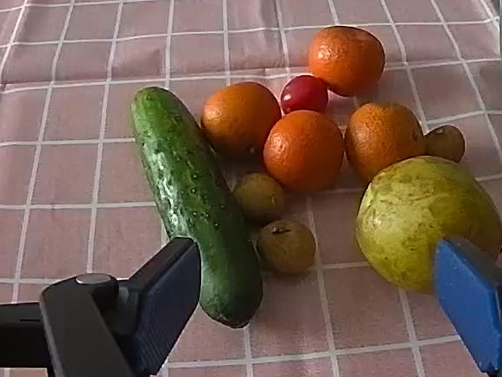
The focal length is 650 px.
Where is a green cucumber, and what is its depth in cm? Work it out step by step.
Position in the image: (190, 188)
Endpoints: (163, 221), (230, 190)
Size in pixels = √((230 − 163)² + (221 − 190)²) = 74 px
Actual size ≈ 3.5 cm
Depth = focal length × actual size / size in pixels = 650 × 3.5 / 74 = 30.7 cm
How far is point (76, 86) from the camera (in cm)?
39.4
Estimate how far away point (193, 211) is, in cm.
29.1
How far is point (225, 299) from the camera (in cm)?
27.0
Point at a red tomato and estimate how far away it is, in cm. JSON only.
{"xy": [305, 91], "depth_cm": 37.3}
